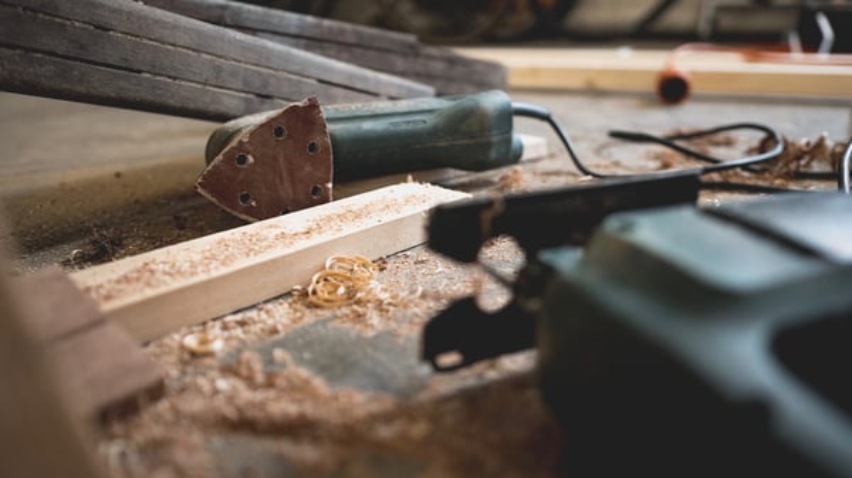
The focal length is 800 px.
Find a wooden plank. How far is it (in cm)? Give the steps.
Pixel: (256, 260)
Edges: (100, 305), (466, 195)
Apparent span = sqrt((466 - 100)^2 + (305 - 195)^2) = 382 px
Real span: about 26.8 cm
Depth = focal length * real span / apparent span = 800 * 26.8 / 382 = 56.1 cm
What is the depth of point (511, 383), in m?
0.474
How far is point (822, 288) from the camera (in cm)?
36.6
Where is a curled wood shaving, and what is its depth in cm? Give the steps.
Pixel: (341, 281)
Edges: (308, 298), (375, 264)
Apparent span = sqrt((375 - 308)^2 + (298 - 264)^2) = 75 px
Real span: about 5.4 cm
Depth = focal length * real span / apparent span = 800 * 5.4 / 75 = 57.6 cm
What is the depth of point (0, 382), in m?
0.321
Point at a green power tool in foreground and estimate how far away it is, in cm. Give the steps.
Pixel: (350, 148)
Edges: (202, 173), (511, 119)
Apparent span = sqrt((511 - 202)^2 + (173 - 119)^2) = 314 px
Real span: about 28.3 cm
Depth = focal length * real span / apparent span = 800 * 28.3 / 314 = 72.1 cm
